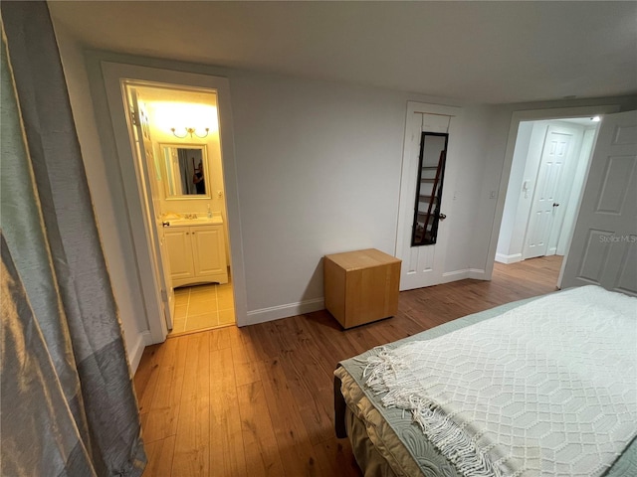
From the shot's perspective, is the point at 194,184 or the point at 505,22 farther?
the point at 194,184

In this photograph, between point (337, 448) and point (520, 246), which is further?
point (520, 246)

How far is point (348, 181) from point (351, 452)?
2.05 metres

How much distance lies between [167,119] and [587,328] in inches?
162

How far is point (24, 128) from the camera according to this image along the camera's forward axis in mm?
745

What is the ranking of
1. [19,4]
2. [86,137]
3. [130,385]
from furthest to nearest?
[86,137], [130,385], [19,4]

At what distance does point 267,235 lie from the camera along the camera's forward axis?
2.28 meters

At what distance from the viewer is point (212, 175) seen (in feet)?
11.1

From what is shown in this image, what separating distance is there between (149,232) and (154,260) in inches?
9.5

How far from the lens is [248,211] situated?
2166 mm

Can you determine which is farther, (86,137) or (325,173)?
(325,173)

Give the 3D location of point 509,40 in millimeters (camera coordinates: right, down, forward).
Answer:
(1089, -1135, 1438)

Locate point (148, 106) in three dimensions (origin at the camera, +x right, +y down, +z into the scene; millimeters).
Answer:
(-1933, -1502, 2865)

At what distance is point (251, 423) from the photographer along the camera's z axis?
57.2 inches

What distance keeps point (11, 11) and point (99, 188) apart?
1.02 meters

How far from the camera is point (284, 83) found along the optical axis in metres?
2.05

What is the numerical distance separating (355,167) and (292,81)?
924 millimetres

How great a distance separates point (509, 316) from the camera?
1.36 m

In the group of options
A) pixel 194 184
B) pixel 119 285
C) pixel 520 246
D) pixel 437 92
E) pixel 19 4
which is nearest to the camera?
pixel 19 4

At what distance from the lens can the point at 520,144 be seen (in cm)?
373

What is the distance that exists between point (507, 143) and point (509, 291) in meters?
1.79

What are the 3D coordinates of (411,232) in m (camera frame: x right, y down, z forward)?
(1.09, -0.08, 2.94)

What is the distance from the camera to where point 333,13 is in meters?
1.20
